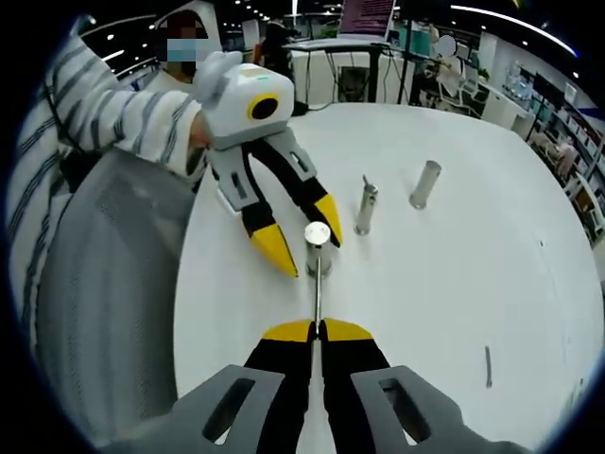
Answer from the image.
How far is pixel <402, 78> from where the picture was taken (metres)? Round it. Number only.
1.30
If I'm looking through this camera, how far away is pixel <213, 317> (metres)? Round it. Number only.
0.17
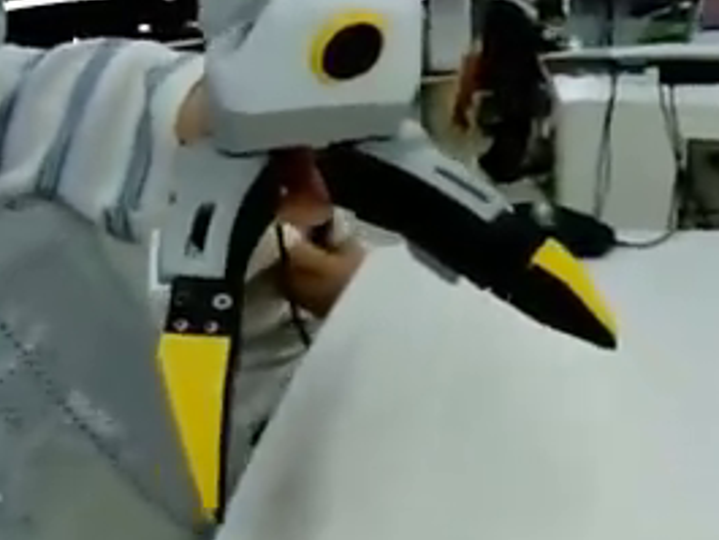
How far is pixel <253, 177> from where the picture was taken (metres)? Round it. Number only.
0.20
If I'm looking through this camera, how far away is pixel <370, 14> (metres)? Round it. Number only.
0.18
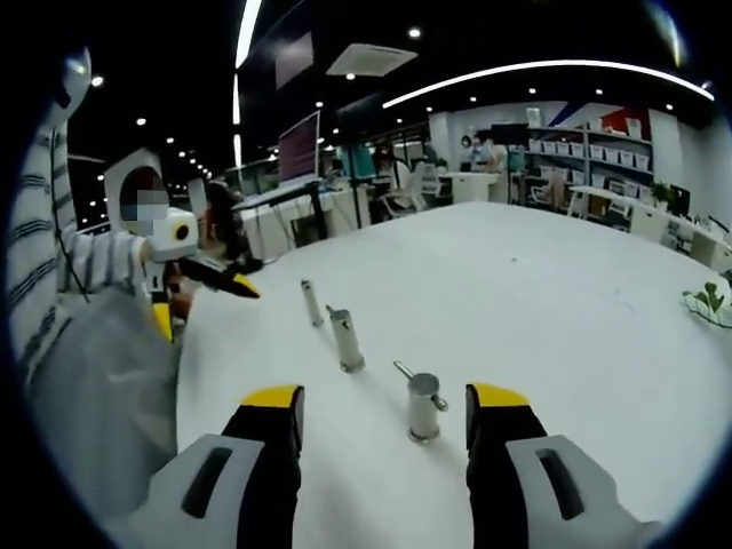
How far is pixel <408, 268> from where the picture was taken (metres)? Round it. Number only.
0.45
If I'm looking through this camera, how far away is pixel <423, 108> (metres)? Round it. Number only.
4.93
